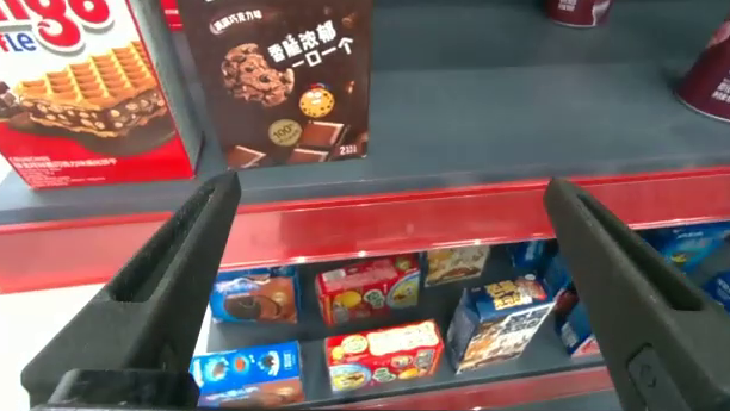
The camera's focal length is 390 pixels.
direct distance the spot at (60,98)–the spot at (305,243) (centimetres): 14.7
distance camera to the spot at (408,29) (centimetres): 39.3
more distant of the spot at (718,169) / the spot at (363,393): spot at (363,393)
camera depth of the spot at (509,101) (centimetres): 31.0
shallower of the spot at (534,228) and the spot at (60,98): spot at (60,98)
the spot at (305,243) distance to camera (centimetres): 24.2
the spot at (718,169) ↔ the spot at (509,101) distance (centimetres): 14.4
